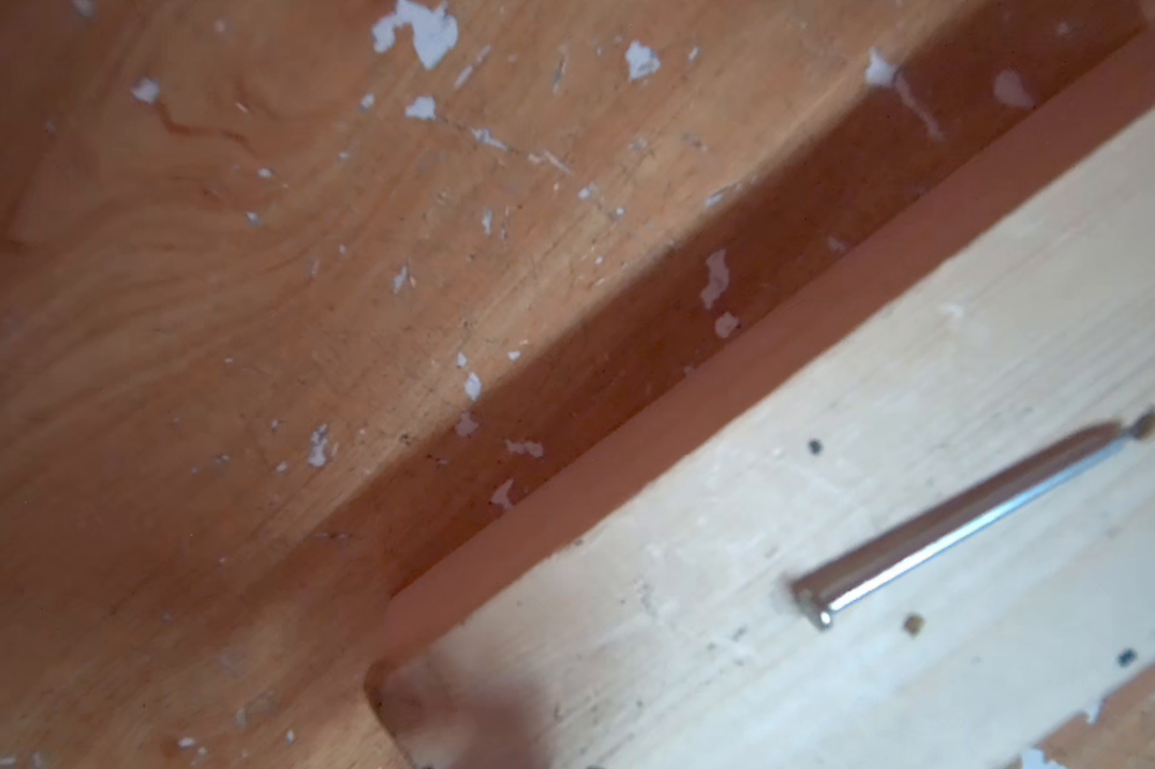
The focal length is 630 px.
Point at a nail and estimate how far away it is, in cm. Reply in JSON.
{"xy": [965, 521], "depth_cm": 10.2}
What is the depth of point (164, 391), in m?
0.135
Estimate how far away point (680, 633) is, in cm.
10.6
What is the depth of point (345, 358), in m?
0.136
